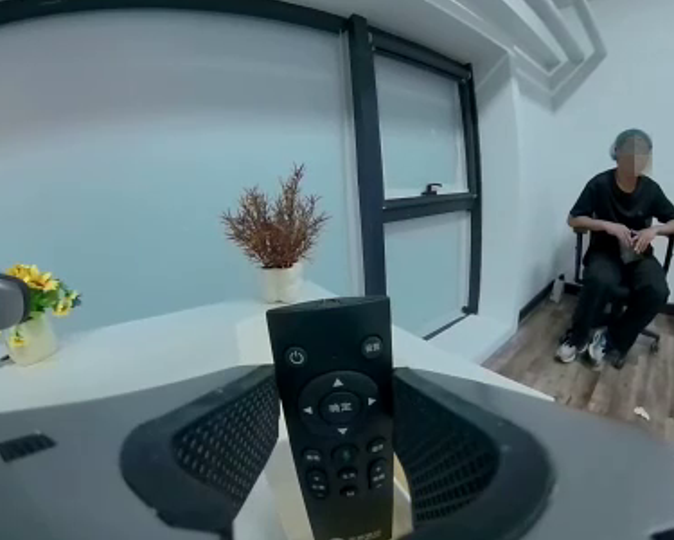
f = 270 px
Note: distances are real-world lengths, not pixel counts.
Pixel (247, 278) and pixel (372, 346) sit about 98.4 cm from each other.
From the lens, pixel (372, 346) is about 11.1 cm away.
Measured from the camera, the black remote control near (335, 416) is 11.2 cm away.
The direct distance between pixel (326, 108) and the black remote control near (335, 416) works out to 119.8 cm.
